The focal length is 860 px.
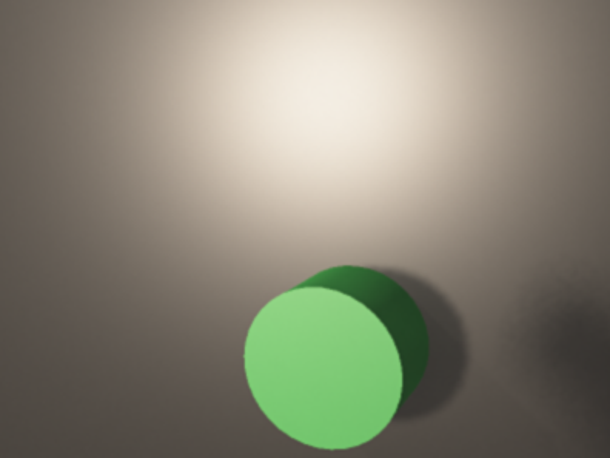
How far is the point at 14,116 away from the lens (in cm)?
29.3

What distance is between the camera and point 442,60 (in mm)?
235

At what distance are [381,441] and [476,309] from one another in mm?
52

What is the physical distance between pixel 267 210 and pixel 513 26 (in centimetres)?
8.7

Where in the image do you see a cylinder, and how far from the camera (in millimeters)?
(336, 356), 231 millimeters

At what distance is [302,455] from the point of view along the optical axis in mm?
273

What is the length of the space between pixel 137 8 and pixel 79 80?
1.28 inches

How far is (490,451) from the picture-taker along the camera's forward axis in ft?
0.82

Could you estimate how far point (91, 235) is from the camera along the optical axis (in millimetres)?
289

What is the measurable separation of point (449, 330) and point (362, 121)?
0.06 m

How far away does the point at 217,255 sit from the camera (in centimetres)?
27.2

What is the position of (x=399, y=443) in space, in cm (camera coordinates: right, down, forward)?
(2.8, 6.4, 25.9)

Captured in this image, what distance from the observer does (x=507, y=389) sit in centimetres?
24.4

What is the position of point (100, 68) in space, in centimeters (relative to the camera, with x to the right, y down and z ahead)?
(-6.6, -5.2, 27.7)

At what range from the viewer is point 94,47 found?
27.6cm
